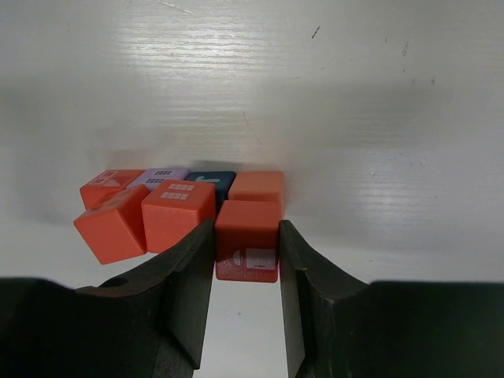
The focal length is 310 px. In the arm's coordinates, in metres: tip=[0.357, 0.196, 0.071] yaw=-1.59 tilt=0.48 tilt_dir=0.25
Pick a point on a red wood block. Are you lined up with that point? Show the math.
Red wood block: pixel (247, 224)
Where the gripper would land: (246, 226)
Gap right in the image ≈ 0.003 m
Gap up in the image ≈ 0.007 m
Image right, in the arm's axes = (cos(yaw), sin(yaw)) = (cos(-1.59), sin(-1.59)) = (-0.019, -1.000)
Image up, in the arm's axes = (-sin(yaw), cos(yaw)) = (1.000, -0.019)
Move = gap right * image right + gap up * image up = 0.003 * (-0.019, -1.000) + 0.007 * (1.000, -0.019) = (0.007, -0.003) m
New position = tip + move = (0.357, 0.196) + (0.007, -0.003) = (0.364, 0.193) m
Length of the move = sqrt(0.007^2 + (-0.003)^2) = 0.008 m
Lined up (within 0.02 m)? 0.008 < 0.02, so yes
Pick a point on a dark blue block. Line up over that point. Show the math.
Dark blue block: pixel (223, 180)
Where the gripper would land: (246, 226)
Gap right in the image ≈ -0.021 m
Gap up in the image ≈ 0.007 m
Image right, in the arm's axes = (cos(yaw), sin(yaw)) = (cos(-1.59), sin(-1.59)) = (-0.019, -1.000)
Image up, in the arm's axes = (-sin(yaw), cos(yaw)) = (1.000, -0.019)
Move = gap right * image right + gap up * image up = -0.021 * (-0.019, -1.000) + 0.007 * (1.000, -0.019) = (0.007, 0.021) m
New position = tip + move = (0.357, 0.196) + (0.007, 0.021) = (0.364, 0.217) m
Length of the move = sqrt(0.007^2 + 0.021^2) = 0.022 m
Already lined up (within 0.02 m)? 0.022 >= 0.02, so no
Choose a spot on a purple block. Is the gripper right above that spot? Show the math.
Purple block: pixel (153, 176)
Where the gripper would land: (246, 226)
Gap right in the image ≈ -0.066 m
Gap up in the image ≈ 0.007 m
Image right, in the arm's axes = (cos(yaw), sin(yaw)) = (cos(-1.59), sin(-1.59)) = (-0.019, -1.000)
Image up, in the arm's axes = (-sin(yaw), cos(yaw)) = (1.000, -0.019)
Move = gap right * image right + gap up * image up = -0.066 * (-0.019, -1.000) + 0.007 * (1.000, -0.019) = (0.008, 0.066) m
New position = tip + move = (0.357, 0.196) + (0.008, 0.066) = (0.365, 0.262) m
Length of the move = sqrt(0.008^2 + 0.066^2) = 0.066 m
Lined up (within 0.02 m)? 0.066 >= 0.02, so no
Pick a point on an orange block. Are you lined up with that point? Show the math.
Orange block: pixel (111, 227)
Where the gripper would land: (246, 226)
Gap right in the image ≈ -0.068 m
Gap up in the image ≈ -0.003 m
Image right, in the arm's axes = (cos(yaw), sin(yaw)) = (cos(-1.59), sin(-1.59)) = (-0.019, -1.000)
Image up, in the arm's axes = (-sin(yaw), cos(yaw)) = (1.000, -0.019)
Move = gap right * image right + gap up * image up = -0.068 * (-0.019, -1.000) + (-0.003) * (1.000, -0.019) = (-0.002, 0.068) m
New position = tip + move = (0.357, 0.196) + (-0.002, 0.068) = (0.355, 0.264) m
Length of the move = sqrt((-0.002)^2 + 0.068^2) = 0.068 m
Lined up (within 0.02 m)? 0.068 >= 0.02, so no
